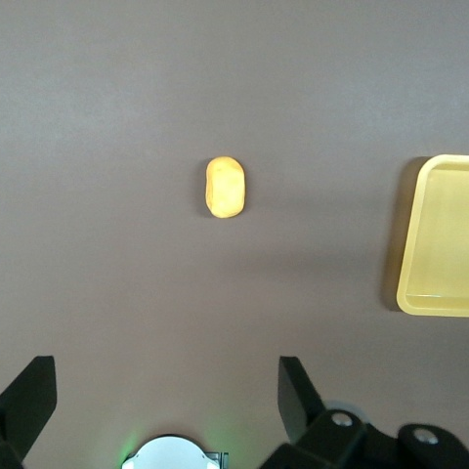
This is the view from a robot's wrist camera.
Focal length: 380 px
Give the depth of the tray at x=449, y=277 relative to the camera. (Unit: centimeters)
About 62.1 cm.

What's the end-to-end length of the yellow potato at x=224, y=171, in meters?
About 0.089 m.

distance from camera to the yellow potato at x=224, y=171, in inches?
About 21.6 in.

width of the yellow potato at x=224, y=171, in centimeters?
About 5.6 cm.

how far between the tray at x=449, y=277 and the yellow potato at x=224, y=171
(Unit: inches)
About 16.5 in.

